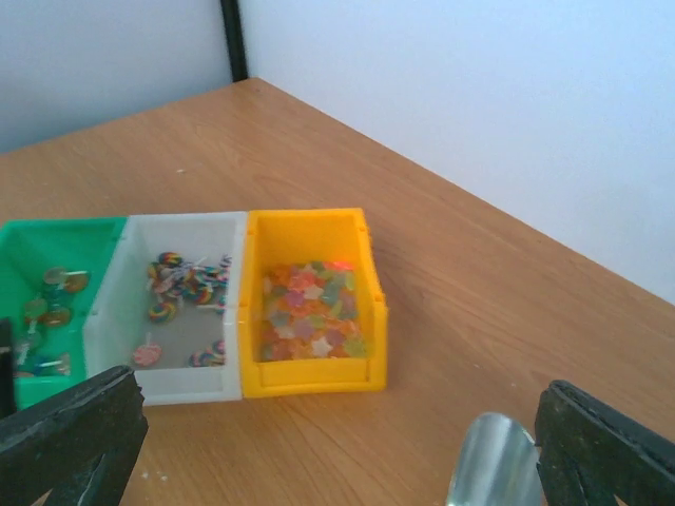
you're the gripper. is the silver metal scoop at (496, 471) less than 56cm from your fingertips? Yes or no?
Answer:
yes
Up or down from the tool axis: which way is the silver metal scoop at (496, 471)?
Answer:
down
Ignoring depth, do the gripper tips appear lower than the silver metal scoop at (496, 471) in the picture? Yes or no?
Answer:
no
